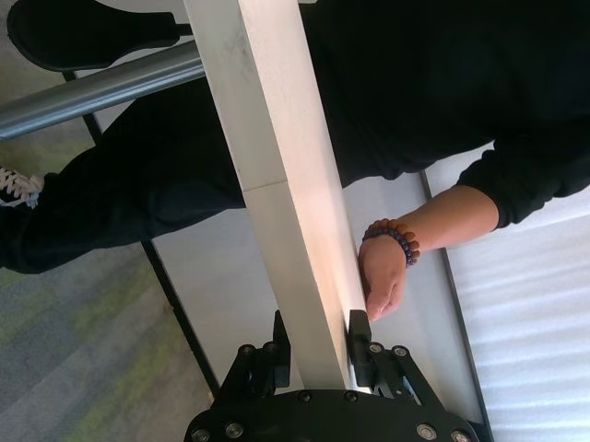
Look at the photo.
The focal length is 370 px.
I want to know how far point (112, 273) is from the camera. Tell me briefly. Estimated at 1131 millimetres.
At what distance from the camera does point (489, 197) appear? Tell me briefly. It's roughly 542 millimetres from the lens.
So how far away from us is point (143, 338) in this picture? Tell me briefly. Close to 1175 millimetres.
